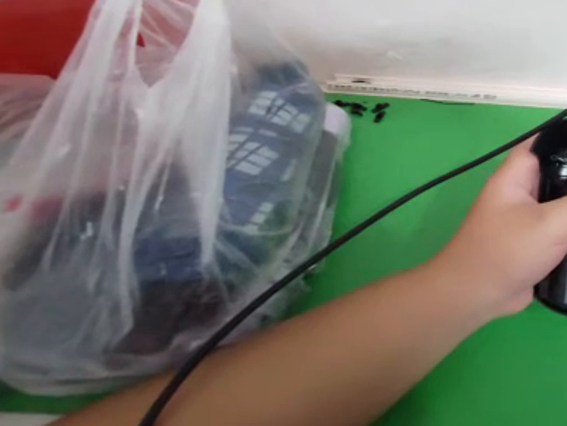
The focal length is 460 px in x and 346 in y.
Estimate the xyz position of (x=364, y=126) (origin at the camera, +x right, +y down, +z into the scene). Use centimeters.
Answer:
(5.9, -10.0, 47.7)

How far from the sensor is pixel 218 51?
0.698ft

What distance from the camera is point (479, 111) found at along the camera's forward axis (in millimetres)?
439

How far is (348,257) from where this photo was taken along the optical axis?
379mm

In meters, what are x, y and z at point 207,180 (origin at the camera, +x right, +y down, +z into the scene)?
(-0.031, -0.019, 0.250)

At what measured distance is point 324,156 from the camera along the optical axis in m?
0.402

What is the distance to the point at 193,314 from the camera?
11.53 inches

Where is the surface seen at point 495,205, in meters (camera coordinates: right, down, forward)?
(0.098, 0.004, 0.242)

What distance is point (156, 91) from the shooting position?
22.4cm

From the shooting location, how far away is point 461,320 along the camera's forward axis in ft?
0.820

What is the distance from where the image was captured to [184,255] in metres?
0.270

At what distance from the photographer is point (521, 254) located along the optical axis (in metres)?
0.227
